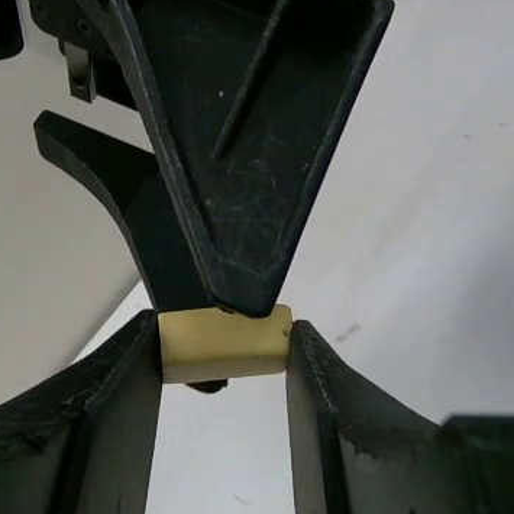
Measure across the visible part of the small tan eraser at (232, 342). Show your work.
Physical span ≈ 3.0 cm
Edge pixels: (161, 349), (289, 337)
Apparent span = √((289 - 161)² + (349 - 337)²) = 129 px
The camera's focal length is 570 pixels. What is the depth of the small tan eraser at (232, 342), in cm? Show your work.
Distance from the camera = focal length × physical span / apparent span = 570 × 3.0 / 129 = 13.3 cm
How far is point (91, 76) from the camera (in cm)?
20.3
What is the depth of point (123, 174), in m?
0.202
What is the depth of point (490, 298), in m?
0.480
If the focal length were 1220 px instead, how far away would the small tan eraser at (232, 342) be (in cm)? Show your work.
Distance from the camera = focal length × physical span / apparent span = 1220 × 3.0 / 129 = 28.4 cm
